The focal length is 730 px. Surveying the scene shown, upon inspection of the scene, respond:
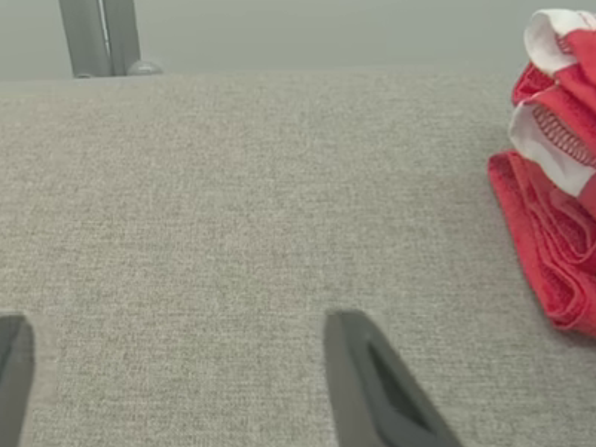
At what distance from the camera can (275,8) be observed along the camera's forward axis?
0.666 meters

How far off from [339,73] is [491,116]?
0.276ft

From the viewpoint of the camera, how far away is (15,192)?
0.291 metres

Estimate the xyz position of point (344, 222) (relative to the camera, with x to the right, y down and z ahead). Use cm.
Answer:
(1.6, 0.0, 28.1)

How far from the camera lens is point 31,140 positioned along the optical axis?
0.332m

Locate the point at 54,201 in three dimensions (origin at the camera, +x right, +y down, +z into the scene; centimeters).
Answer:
(-9.7, -0.9, 28.6)

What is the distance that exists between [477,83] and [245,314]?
0.204m

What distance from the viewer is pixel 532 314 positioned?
24.8 cm

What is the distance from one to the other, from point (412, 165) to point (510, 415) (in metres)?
0.128

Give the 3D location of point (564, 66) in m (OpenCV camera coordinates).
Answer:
(0.081, -0.048, 0.251)

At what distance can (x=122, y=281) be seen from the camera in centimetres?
24.8

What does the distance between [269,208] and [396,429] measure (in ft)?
0.664

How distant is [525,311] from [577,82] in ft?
0.234

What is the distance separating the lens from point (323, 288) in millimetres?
251

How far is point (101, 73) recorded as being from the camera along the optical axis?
0.678m

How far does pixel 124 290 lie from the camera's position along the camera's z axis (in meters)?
0.244

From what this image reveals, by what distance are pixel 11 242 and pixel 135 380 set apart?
0.087 metres

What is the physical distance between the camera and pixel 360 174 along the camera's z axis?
31.0 cm
